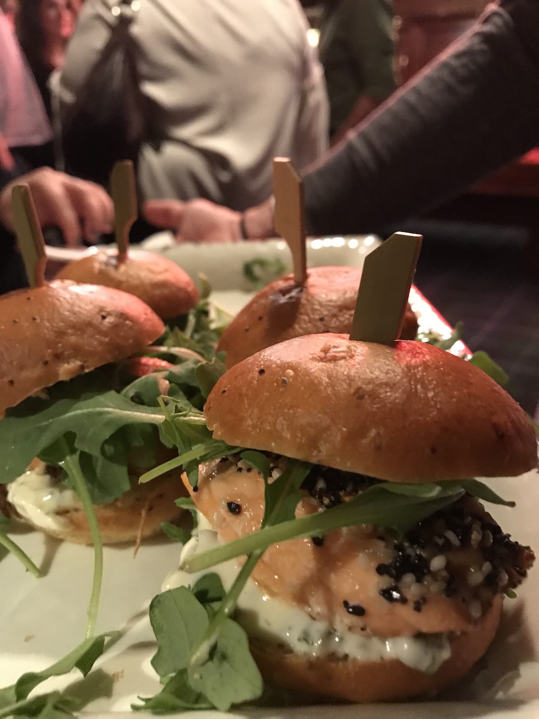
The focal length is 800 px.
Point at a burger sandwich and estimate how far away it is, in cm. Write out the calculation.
Pixel: (298, 311)
Edge pixels: (222, 334), (409, 305)
Span in the image = √((409 − 222)² + (334 − 305)²) = 189 px
Physical span ≈ 6.1 cm
Distance = focal length × physical span / span in the image = 800 × 6.1 / 189 = 25.8 cm
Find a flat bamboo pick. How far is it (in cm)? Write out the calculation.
Pixel: (290, 213)
Edge pixels: (282, 158), (302, 284)
Span in the image = √((302 − 282)² + (284 − 158)²) = 128 px
Physical span ≈ 4.1 cm
Distance = focal length × physical span / span in the image = 800 × 4.1 / 128 = 25.6 cm
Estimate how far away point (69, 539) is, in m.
0.251
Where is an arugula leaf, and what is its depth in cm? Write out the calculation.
Pixel: (334, 519)
Edge pixels: (183, 562), (464, 491)
Span in the image = √((464 − 183)² + (562 − 491)²) = 290 px
Physical span ≈ 6.6 cm
Distance = focal length × physical span / span in the image = 800 × 6.6 / 290 = 18.2 cm
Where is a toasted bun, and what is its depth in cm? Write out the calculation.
Pixel: (374, 673)
Edge pixels: (266, 679), (481, 656)
Span in the image = √((481 − 266)² + (679 − 656)²) = 216 px
Physical span ≈ 5.1 cm
Distance = focal length × physical span / span in the image = 800 × 5.1 / 216 = 18.9 cm
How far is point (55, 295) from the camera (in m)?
0.251
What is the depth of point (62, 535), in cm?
24.8
